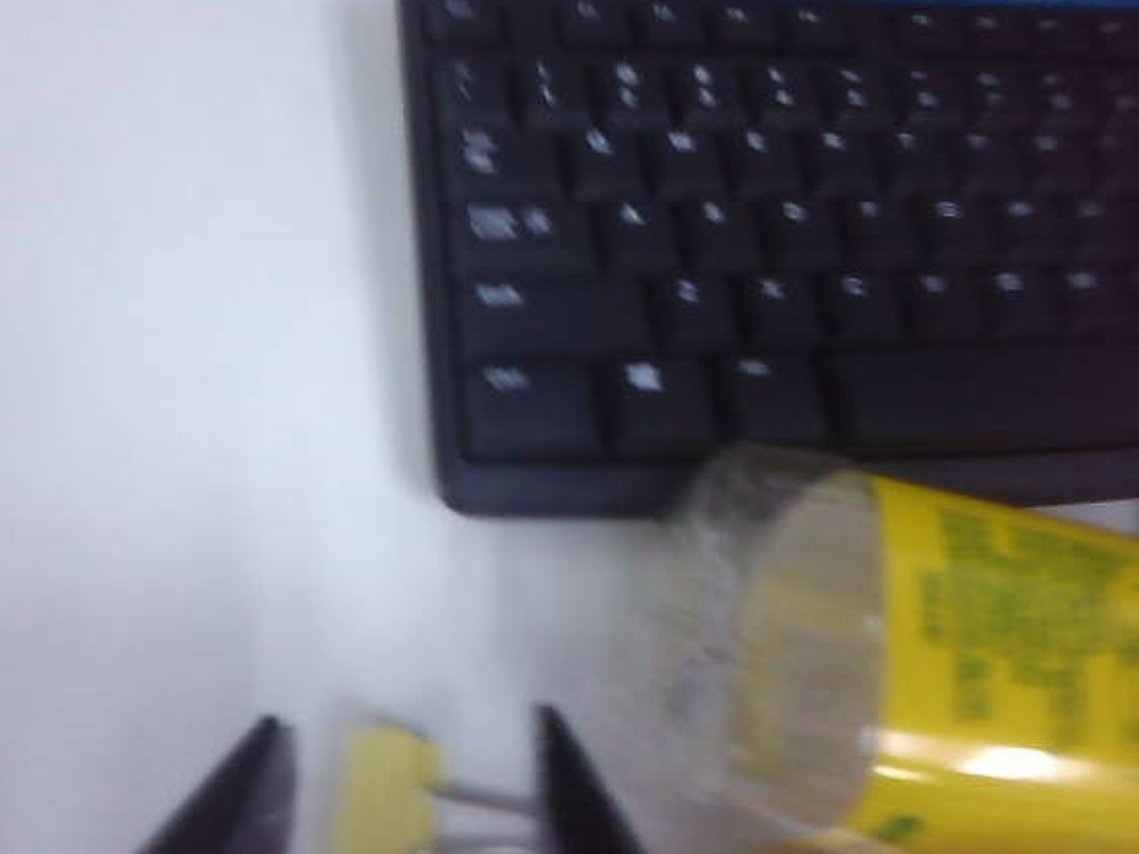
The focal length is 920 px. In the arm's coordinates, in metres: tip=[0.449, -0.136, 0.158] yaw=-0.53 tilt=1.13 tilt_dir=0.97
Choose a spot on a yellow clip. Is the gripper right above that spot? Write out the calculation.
Yellow clip: at (394, 767)
Where the gripper would land: (369, 845)
Gap right in the picture ≈ 0.003 m
Gap up in the picture ≈ 0.012 m
Picture right, in the arm's axes = (cos(yaw), sin(yaw)) = (cos(-0.53), sin(-0.53)) = (0.863, -0.506)
Picture up, in the arm's axes = (-sin(yaw), cos(yaw)) = (0.506, 0.863)
Move = gap right * picture right + gap up * picture up = 0.003 * (0.863, -0.506) + 0.012 * (0.506, 0.863) = (0.009, 0.009) m
Goal = tip + move = (0.449, -0.136) + (0.009, 0.009) = (0.458, -0.127) m
Length of the move = sqrt(0.009^2 + 0.009^2) = 0.013 m
Lined up (within 0.02 m)? 0.013 < 0.02, so yes
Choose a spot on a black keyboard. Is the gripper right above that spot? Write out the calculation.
Black keyboard: at (820, 210)
Where the gripper would land: (369, 845)
Gap right in the picture ≈ 0.084 m
Gap up in the picture ≈ 0.124 m
Picture right, in the arm's axes = (cos(yaw), sin(yaw)) = (cos(-0.53), sin(-0.53)) = (0.863, -0.506)
Picture up, in the arm's axes = (-sin(yaw), cos(yaw)) = (0.506, 0.863)
Move = gap right * picture right + gap up * picture up = 0.084 * (0.863, -0.506) + 0.124 * (0.506, 0.863) = (0.135, 0.065) m
Goal = tip + move = (0.449, -0.136) + (0.135, 0.065) = (0.584, -0.071) m
Length of the move = sqrt(0.135^2 + 0.065^2) = 0.150 m
Lined up (within 0.02 m)? 0.150 >= 0.02, so no
